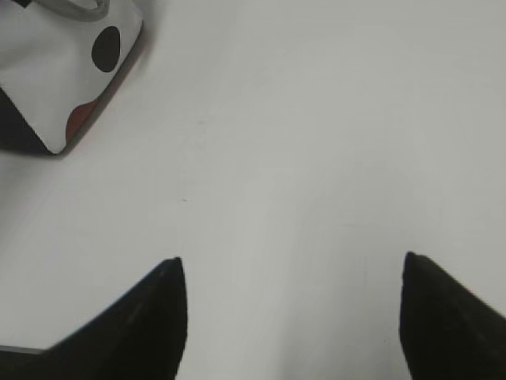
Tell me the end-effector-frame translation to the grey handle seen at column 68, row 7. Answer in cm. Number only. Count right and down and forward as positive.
[-18.7, -5.7, 33.1]

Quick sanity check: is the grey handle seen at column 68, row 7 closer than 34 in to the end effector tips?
yes

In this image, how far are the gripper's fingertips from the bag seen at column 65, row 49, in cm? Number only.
39.1

